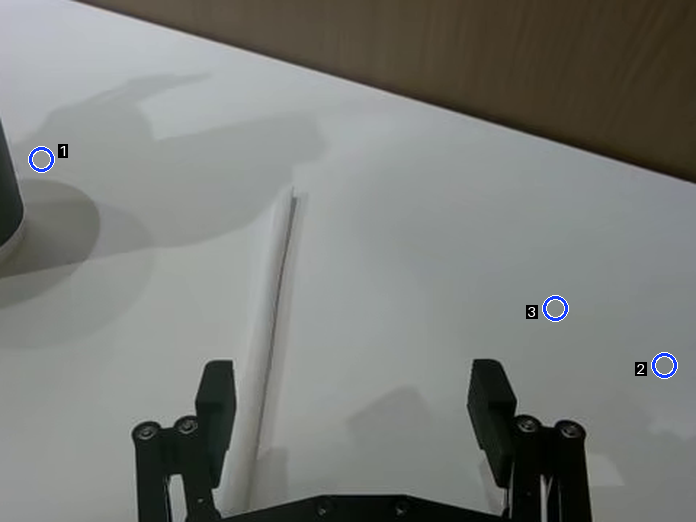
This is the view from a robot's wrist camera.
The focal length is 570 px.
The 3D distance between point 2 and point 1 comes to 33.5 cm.
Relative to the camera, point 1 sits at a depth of 31.7 cm.
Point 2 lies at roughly 25.1 cm from the camera.
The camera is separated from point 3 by 26.7 cm.
